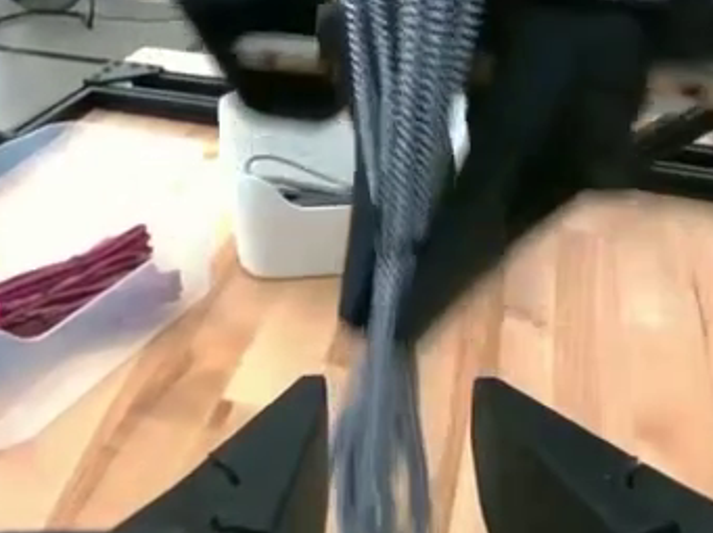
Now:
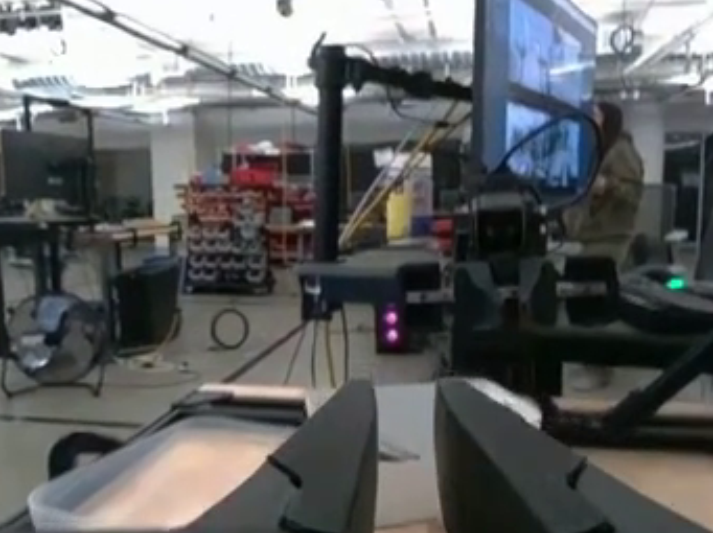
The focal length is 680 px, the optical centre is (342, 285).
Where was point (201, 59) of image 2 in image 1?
out of view
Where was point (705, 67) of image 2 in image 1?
out of view
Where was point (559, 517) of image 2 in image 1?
on the gripper
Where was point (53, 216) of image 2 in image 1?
out of view
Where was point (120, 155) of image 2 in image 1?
out of view
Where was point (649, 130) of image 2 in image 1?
out of view
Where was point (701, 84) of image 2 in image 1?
out of view
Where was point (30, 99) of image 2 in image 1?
out of view
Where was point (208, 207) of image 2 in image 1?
out of view
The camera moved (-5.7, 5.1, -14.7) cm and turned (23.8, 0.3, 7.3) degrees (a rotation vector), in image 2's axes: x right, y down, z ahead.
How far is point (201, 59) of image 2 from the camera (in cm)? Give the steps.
In image 1: out of view, so can't triangulate
Depth ≈ 475.0 cm
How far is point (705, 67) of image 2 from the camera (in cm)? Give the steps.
In image 1: out of view, so can't triangulate
Depth ≈ 439.5 cm
